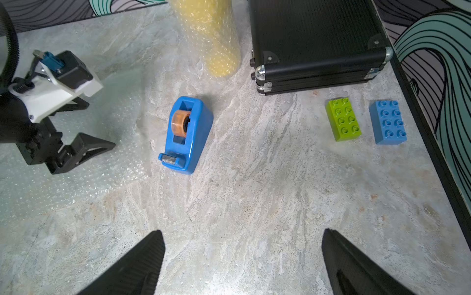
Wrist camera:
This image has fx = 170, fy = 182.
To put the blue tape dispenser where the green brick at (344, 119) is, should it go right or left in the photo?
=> Right.
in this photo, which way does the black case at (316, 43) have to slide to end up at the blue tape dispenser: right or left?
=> Left.
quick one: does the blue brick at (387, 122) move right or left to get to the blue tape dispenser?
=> Left.
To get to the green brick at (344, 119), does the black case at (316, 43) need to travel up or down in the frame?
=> Down.
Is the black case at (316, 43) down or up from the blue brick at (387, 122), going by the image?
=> Up.
